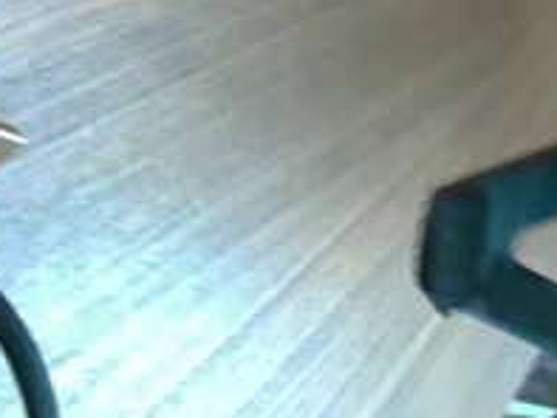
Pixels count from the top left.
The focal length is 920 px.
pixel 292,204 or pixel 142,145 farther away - pixel 292,204
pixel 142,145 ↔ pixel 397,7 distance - 177 mm
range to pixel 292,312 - 377 mm
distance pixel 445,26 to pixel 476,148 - 92 mm
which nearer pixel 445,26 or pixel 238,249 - pixel 238,249
